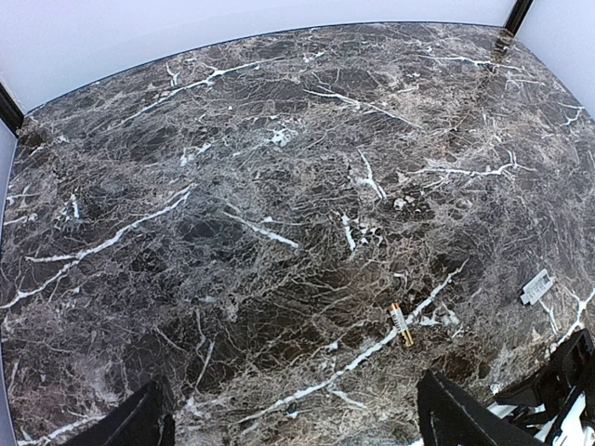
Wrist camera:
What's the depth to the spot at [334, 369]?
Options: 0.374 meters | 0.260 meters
0.260 meters

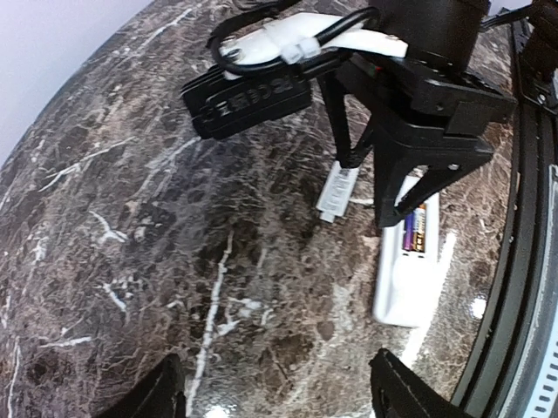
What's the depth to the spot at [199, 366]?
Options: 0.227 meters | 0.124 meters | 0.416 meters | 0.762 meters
0.227 meters

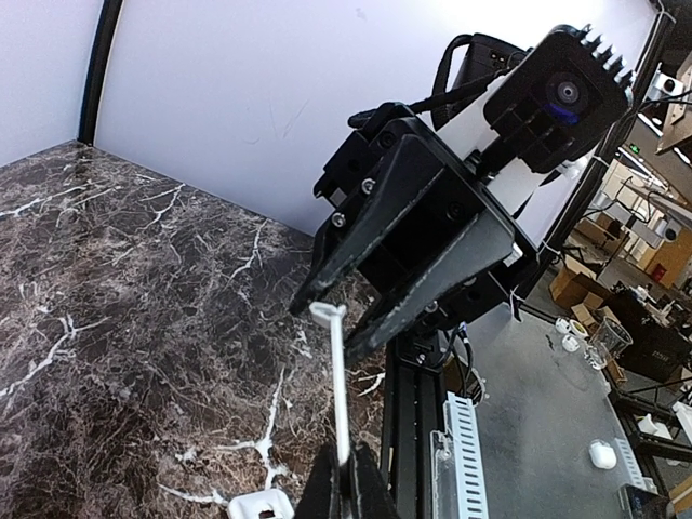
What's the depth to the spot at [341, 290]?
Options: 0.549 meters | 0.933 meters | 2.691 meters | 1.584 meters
0.549 meters

